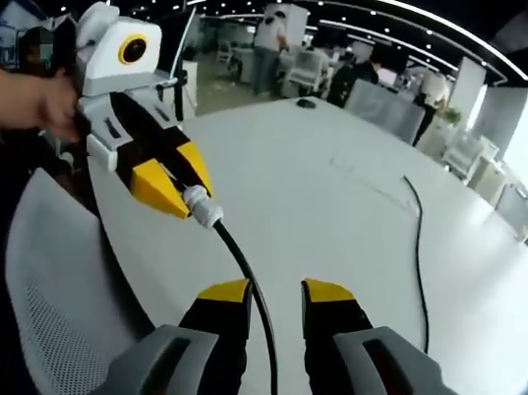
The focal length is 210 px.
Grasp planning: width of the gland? 1.8 cm
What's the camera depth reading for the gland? 13.3 cm
